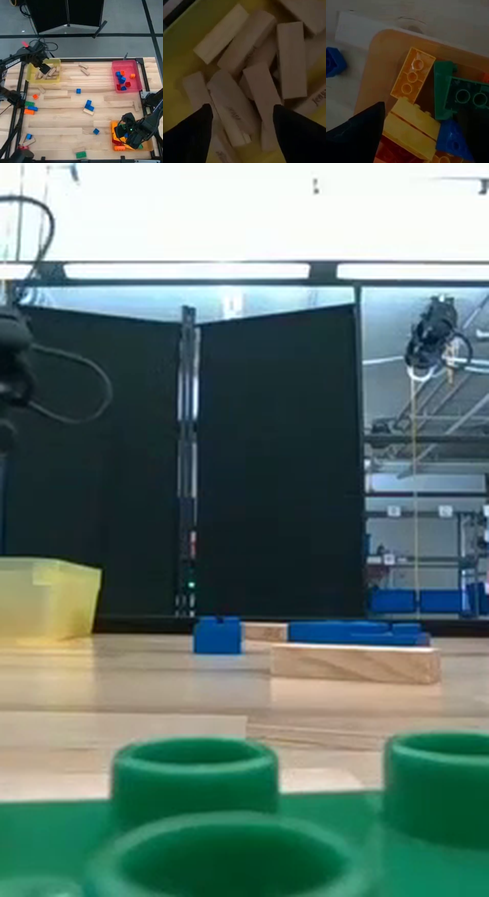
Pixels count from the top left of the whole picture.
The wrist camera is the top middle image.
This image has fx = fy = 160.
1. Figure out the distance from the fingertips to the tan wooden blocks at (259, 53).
Around 85 mm to the tan wooden blocks at (259, 53).
